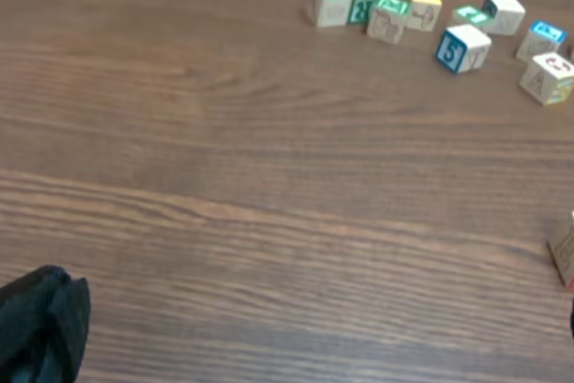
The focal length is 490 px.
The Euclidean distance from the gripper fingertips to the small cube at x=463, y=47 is 36 centimetres.
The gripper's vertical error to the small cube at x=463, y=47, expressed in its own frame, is 5 centimetres down.
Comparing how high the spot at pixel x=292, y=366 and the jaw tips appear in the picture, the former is lower.
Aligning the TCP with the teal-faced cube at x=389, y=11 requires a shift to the right.
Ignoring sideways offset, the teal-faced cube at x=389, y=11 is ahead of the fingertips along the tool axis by 36 centimetres.
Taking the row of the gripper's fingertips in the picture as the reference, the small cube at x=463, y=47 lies above it.
